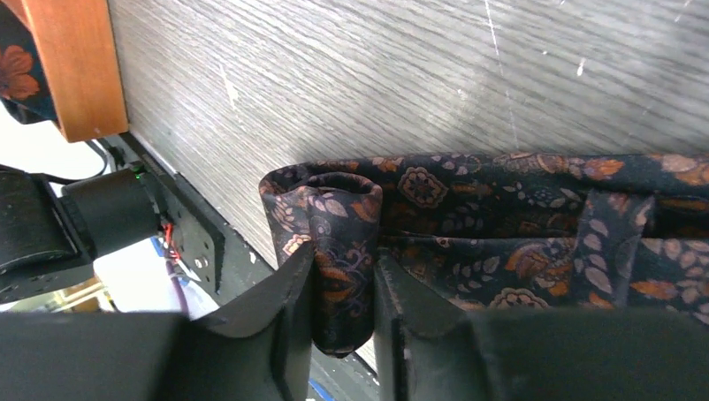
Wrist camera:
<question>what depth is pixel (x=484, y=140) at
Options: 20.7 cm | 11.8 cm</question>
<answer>11.8 cm</answer>
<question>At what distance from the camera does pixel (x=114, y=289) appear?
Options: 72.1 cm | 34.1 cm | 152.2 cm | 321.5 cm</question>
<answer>72.1 cm</answer>
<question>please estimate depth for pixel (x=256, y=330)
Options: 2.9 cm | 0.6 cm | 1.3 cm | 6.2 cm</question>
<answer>6.2 cm</answer>
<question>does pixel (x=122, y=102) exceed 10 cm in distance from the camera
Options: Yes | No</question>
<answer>Yes</answer>
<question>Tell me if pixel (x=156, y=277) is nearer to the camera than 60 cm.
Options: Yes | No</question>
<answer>Yes</answer>
